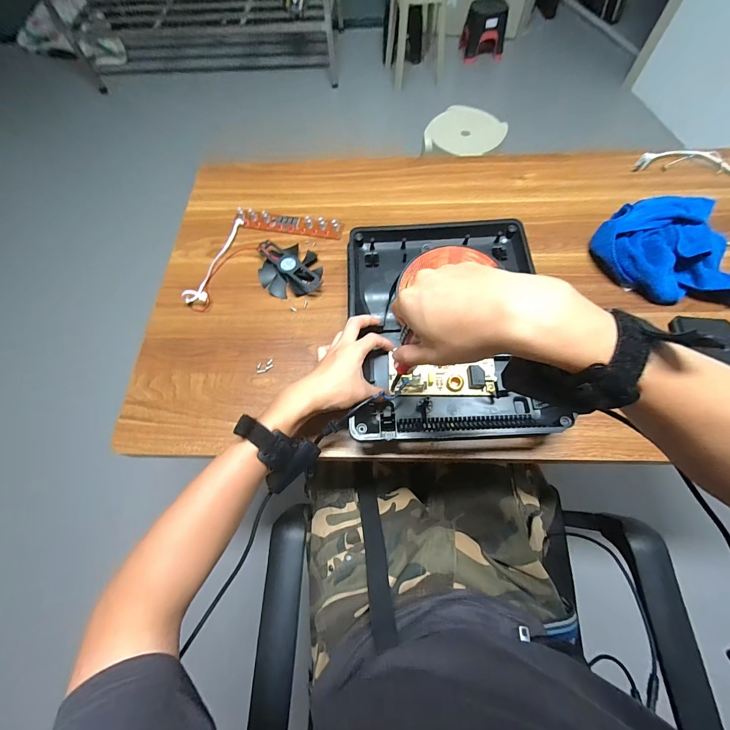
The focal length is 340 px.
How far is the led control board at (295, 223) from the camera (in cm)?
60.9
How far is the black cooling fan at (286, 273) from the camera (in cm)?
56.4
